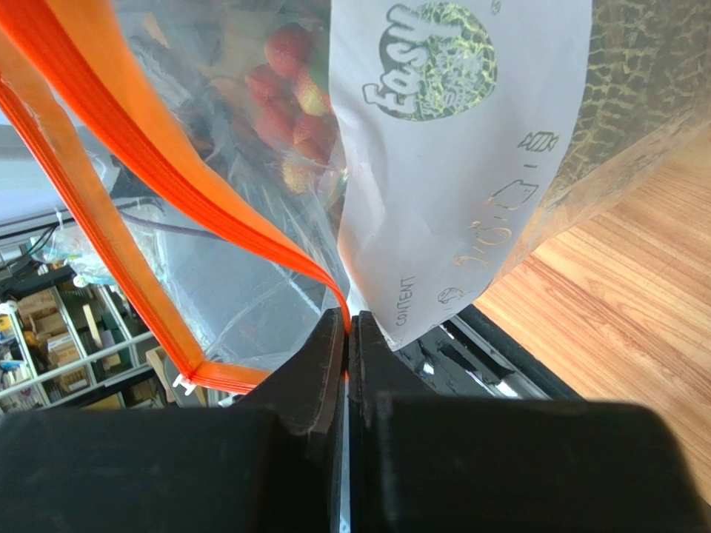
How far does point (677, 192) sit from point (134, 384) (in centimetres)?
444.3

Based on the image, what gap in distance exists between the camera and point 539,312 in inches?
12.69

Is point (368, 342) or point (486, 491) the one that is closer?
point (486, 491)

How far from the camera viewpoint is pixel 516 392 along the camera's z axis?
0.363 m

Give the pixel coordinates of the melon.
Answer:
(657, 77)

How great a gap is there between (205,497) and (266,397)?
0.172 feet

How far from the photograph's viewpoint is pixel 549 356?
32.8cm

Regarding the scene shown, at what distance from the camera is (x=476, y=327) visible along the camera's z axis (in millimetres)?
380

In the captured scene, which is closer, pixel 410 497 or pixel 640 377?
pixel 410 497

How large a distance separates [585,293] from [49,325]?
482.1 cm

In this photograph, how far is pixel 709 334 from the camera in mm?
245

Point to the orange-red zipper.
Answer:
[100, 123]

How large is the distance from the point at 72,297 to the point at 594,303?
4.733 m

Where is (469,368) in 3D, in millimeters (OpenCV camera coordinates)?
(93, 83, 392)

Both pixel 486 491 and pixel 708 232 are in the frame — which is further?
pixel 708 232

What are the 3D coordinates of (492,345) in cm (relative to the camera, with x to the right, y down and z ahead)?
(10.6, 6.1, 37.2)

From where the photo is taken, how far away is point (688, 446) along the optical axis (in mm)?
273

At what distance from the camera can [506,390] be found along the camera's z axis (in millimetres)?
368

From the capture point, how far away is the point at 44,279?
141.3cm
